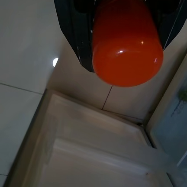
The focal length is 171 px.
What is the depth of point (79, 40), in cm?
7.3
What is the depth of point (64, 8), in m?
0.064
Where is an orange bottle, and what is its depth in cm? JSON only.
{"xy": [126, 42], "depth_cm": 5.8}
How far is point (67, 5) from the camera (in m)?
0.063
